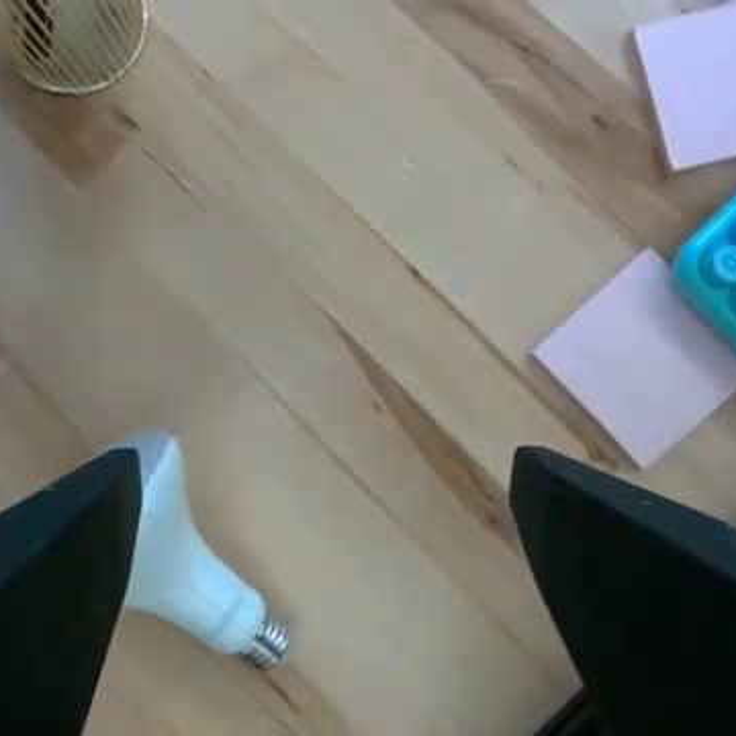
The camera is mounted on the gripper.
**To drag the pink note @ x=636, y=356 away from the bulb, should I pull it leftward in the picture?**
No.

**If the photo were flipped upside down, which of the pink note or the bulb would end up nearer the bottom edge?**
The pink note.

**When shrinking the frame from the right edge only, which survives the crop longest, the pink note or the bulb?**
The bulb.

